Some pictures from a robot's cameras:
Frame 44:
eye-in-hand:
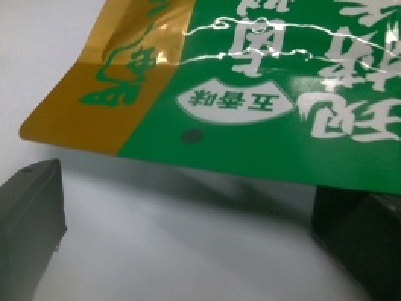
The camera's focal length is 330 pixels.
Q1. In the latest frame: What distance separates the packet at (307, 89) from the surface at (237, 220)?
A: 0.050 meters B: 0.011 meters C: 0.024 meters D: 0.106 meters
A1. A: 0.050 meters

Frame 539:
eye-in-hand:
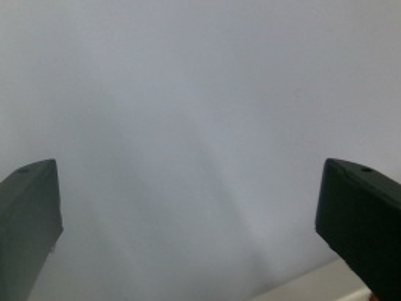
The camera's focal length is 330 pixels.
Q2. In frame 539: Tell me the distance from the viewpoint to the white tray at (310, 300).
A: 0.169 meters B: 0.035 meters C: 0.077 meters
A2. A: 0.169 meters

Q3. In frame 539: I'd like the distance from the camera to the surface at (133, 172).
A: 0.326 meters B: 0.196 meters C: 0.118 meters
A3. B: 0.196 meters

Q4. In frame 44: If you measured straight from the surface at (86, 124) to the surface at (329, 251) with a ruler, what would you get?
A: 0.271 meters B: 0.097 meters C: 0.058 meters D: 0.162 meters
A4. B: 0.097 meters

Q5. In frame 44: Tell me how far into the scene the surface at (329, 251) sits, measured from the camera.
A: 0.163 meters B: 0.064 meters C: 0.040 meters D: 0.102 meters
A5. D: 0.102 meters

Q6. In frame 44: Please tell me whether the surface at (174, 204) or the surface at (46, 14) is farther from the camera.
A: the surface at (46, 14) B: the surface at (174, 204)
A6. A: the surface at (46, 14)

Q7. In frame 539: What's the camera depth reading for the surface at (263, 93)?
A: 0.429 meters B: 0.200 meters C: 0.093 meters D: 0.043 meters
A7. B: 0.200 meters

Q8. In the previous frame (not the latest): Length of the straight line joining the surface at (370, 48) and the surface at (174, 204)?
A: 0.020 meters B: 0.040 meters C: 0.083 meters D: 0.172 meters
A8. C: 0.083 meters

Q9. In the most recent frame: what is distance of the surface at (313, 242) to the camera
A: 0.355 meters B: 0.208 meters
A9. B: 0.208 meters

